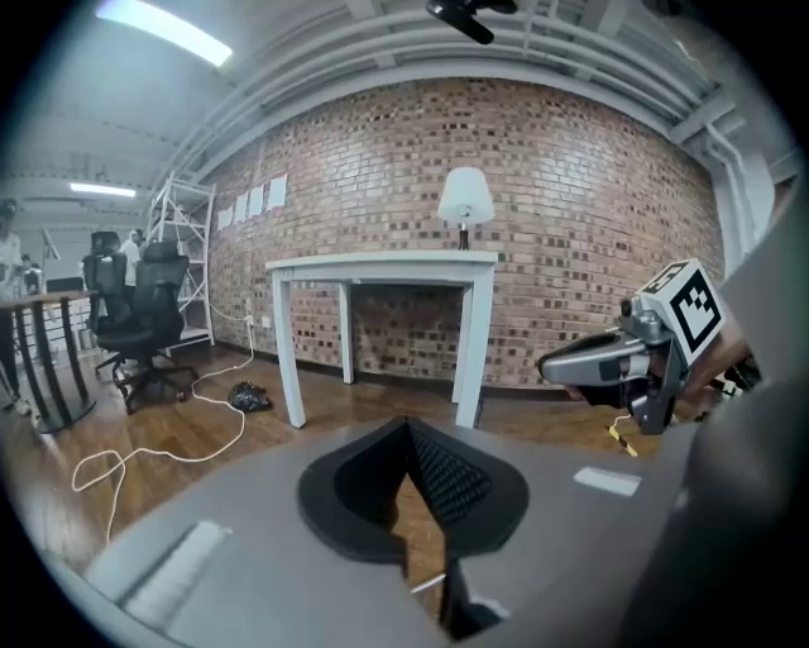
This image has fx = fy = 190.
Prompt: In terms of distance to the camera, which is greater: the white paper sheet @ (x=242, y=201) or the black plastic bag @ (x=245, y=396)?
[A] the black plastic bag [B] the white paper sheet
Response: B

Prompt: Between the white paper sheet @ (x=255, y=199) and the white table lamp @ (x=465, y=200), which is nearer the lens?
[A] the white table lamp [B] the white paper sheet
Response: A

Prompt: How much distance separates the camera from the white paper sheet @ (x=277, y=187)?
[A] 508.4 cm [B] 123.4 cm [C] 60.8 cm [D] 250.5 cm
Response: B

